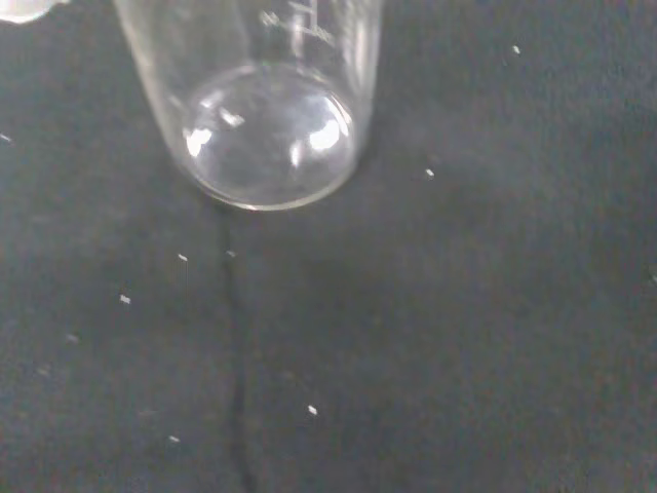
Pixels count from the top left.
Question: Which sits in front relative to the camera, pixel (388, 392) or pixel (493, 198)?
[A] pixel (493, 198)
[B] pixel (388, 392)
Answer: B

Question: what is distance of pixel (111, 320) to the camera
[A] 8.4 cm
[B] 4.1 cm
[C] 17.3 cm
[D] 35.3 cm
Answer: C

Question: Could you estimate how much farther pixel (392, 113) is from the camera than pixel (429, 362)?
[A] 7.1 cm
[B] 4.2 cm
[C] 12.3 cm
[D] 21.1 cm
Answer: B

